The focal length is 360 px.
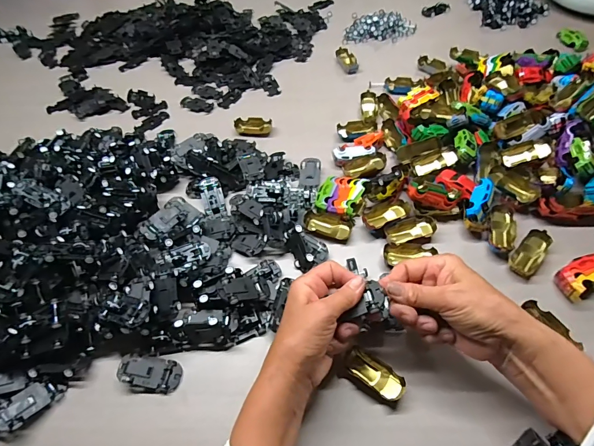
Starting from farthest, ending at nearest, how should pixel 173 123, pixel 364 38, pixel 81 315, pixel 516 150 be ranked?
pixel 364 38 → pixel 173 123 → pixel 516 150 → pixel 81 315

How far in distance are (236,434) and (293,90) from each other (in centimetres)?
56.8

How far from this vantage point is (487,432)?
1.123 ft

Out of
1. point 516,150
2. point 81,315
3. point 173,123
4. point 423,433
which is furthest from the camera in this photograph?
point 173,123

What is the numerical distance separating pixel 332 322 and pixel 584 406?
20.3 centimetres

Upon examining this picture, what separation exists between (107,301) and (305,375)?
228 mm

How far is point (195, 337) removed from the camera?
399 mm

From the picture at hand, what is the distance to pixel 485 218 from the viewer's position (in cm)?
46.2

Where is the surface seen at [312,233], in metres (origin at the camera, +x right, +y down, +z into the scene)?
(0.020, 0.014, 0.477)

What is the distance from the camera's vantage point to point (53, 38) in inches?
33.29

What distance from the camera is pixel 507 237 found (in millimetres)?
449

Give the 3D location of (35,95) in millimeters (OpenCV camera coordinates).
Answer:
(-528, -259, 723)

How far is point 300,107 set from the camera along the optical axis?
640 millimetres

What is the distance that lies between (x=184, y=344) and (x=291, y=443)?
0.166m

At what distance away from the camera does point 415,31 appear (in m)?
0.757

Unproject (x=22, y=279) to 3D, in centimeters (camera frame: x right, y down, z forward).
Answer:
(-30.5, 6.3, 39.8)

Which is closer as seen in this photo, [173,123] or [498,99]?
[498,99]

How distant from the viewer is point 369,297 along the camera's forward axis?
0.347 meters

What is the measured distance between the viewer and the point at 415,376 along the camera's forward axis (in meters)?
0.376

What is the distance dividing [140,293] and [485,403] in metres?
0.379

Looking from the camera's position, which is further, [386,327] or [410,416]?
[386,327]

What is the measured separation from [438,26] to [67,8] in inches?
37.94

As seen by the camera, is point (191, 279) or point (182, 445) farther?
point (191, 279)
